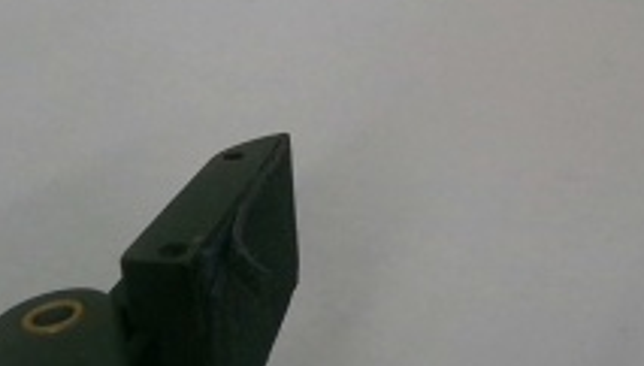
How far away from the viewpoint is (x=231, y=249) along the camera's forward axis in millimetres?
81

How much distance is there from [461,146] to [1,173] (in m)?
0.122

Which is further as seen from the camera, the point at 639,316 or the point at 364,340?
the point at 639,316

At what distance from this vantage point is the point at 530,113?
21.8 centimetres

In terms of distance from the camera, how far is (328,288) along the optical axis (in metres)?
0.169

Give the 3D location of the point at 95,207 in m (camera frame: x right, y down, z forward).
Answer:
(-0.052, 0.006, 0.166)

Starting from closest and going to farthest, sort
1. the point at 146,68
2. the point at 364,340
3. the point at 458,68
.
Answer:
the point at 364,340 → the point at 146,68 → the point at 458,68

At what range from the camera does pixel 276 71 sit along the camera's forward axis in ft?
0.652

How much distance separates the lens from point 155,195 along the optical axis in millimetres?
170

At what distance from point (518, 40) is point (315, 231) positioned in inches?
4.48

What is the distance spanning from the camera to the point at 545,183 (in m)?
0.204

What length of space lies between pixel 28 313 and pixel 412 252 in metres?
0.119

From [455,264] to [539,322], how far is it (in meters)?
0.029

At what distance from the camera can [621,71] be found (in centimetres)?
24.2

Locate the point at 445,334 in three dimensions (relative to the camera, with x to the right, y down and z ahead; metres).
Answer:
(0.033, 0.040, 0.171)

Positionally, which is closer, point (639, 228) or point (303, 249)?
point (303, 249)

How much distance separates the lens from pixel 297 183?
0.597 ft

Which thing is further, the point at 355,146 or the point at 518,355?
the point at 355,146

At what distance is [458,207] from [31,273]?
10.9cm

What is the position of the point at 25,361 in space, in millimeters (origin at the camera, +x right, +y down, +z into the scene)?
(-27, 17, 67)

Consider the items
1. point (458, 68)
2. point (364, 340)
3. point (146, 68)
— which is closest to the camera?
point (364, 340)

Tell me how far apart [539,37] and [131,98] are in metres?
0.146

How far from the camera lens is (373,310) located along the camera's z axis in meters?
0.169
